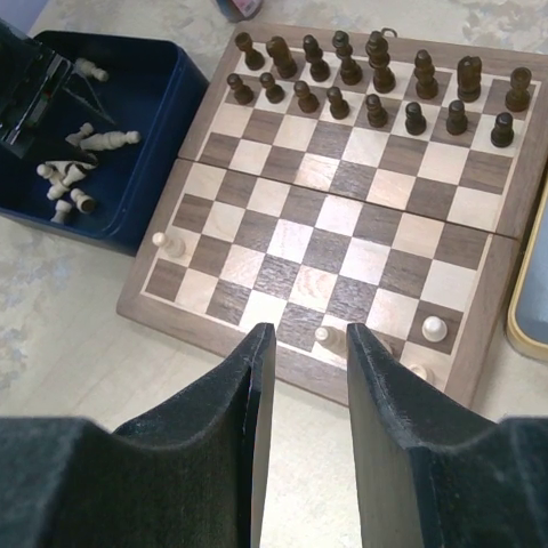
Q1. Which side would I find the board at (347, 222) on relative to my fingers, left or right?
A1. Looks like right.

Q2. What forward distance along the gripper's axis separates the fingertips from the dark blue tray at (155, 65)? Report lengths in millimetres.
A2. About 376 millimetres.

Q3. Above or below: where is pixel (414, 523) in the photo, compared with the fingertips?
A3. Pixel (414, 523) appears below the fingertips in the photo.

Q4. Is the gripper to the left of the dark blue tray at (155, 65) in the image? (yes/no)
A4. No

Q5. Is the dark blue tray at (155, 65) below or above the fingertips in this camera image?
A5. The dark blue tray at (155, 65) appears above the fingertips in the camera image.

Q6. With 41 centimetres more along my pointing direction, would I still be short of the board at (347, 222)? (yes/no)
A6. No

